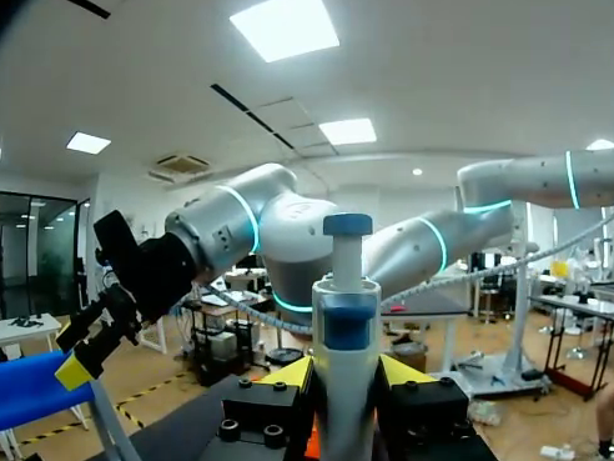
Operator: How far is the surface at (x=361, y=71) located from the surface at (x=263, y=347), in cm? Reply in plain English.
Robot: The vector from the surface at (x=361, y=71) to the surface at (x=263, y=347) has a length of 308.5 centimetres.
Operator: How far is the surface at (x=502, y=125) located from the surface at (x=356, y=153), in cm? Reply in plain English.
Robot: The vector from the surface at (x=502, y=125) to the surface at (x=356, y=153) has a length of 209.5 centimetres.
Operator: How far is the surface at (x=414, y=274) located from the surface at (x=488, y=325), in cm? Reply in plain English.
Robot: The vector from the surface at (x=414, y=274) to the surface at (x=488, y=325) has a length of 414.7 centimetres.
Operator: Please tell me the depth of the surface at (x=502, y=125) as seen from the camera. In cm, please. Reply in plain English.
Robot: Seen from the camera, the surface at (x=502, y=125) lies at a depth of 229.1 centimetres.
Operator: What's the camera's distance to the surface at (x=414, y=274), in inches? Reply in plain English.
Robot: The distance from the camera to the surface at (x=414, y=274) is 13.1 inches.
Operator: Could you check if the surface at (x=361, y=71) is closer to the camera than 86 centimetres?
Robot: No.
